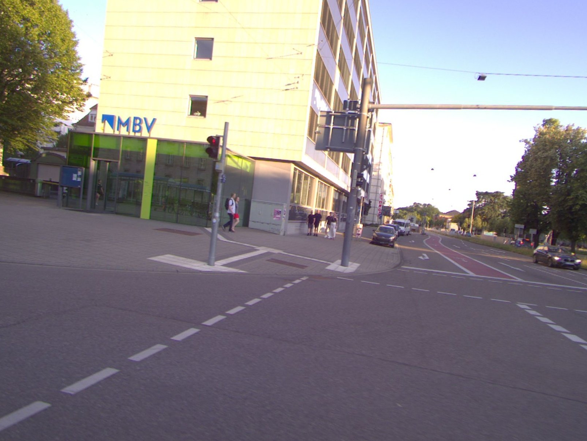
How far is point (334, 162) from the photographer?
103 feet

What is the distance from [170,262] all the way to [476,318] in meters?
7.21

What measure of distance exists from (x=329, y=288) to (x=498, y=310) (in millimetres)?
4019

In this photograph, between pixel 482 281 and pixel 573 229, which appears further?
pixel 573 229

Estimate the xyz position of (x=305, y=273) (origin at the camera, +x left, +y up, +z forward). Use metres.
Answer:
(-0.36, -1.49, 10.49)

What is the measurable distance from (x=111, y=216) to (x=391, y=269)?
44.9 feet

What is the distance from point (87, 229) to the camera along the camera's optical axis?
12.7m

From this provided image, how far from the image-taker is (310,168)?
22.7 meters

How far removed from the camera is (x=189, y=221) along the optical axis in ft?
72.2

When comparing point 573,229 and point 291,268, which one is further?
point 573,229

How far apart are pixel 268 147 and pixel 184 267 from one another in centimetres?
1333

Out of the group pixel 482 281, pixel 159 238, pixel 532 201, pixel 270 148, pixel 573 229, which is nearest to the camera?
pixel 159 238

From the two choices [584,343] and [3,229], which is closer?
[584,343]

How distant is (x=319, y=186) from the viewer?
29705 mm

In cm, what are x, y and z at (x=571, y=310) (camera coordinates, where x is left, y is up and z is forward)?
(-738, -230, 908)

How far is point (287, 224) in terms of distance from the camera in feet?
71.1

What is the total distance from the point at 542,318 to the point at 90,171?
19.9 metres

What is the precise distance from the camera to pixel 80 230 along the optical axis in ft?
39.7

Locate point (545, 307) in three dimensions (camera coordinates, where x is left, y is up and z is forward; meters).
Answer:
(-6.81, -2.24, 9.30)

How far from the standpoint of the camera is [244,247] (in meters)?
13.4

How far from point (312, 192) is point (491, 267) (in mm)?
13298

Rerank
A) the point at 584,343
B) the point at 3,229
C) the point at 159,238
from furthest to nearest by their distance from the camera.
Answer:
the point at 159,238 → the point at 3,229 → the point at 584,343

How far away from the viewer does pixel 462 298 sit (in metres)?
9.49
